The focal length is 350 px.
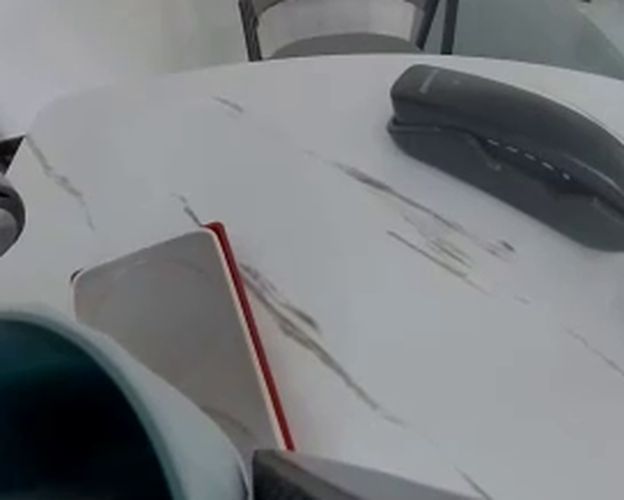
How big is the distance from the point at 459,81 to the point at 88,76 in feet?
4.172

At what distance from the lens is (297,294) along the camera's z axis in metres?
0.203

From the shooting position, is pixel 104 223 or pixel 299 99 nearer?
pixel 104 223

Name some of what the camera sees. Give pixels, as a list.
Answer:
- pale teal-lined cup (49, 416)

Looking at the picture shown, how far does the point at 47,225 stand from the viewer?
230 mm

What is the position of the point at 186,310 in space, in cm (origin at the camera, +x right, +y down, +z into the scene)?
(-6.8, 3.3, 17.9)

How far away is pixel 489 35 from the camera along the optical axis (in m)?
1.724

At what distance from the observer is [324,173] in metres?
0.252

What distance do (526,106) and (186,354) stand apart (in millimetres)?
253

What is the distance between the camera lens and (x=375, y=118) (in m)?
0.284

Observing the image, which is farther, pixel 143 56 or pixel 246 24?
pixel 143 56

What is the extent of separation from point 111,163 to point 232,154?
109 millimetres

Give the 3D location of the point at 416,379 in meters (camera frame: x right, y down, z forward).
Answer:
(0.058, 0.068, 0.180)

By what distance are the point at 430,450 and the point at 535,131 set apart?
192 mm

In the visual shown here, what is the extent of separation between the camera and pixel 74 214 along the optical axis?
23.5 centimetres

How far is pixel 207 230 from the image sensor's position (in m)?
0.200

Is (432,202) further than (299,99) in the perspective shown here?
No

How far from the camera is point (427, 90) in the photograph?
0.716ft
